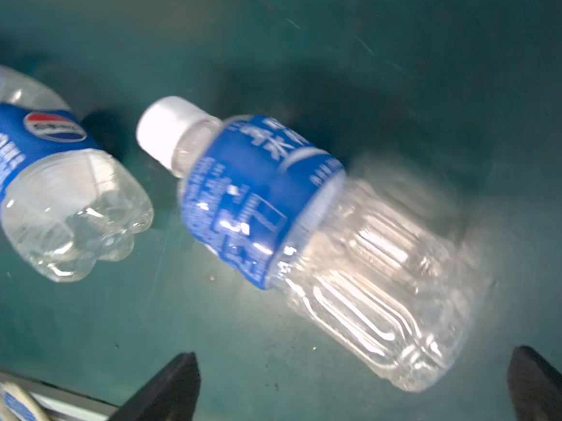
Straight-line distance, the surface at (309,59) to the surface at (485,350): 17cm.
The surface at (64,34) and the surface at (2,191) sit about 10cm from each other.
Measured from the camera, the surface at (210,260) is 22cm away.
